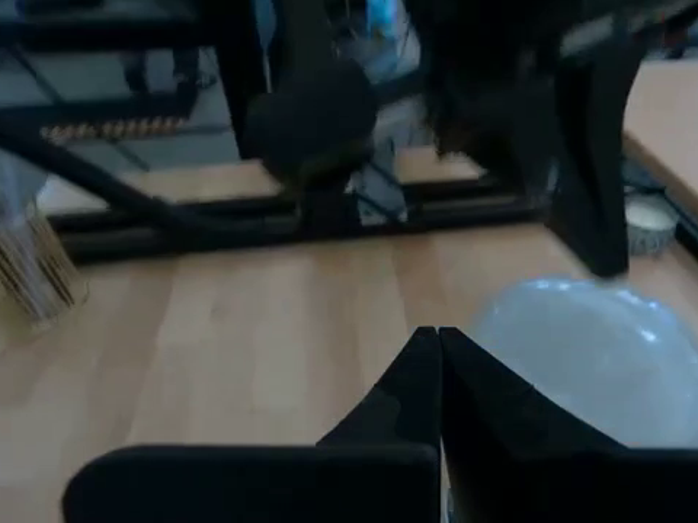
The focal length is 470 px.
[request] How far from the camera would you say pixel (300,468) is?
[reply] 0.035 metres
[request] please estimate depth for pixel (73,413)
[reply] 0.376 metres
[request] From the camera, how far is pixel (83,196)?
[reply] 0.592 metres
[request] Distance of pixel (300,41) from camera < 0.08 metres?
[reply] nope
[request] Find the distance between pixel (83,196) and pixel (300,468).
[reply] 0.645 metres
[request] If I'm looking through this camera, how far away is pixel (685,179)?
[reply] 0.565 metres
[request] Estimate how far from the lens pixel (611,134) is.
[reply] 0.167 metres
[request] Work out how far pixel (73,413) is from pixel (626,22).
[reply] 0.426 metres
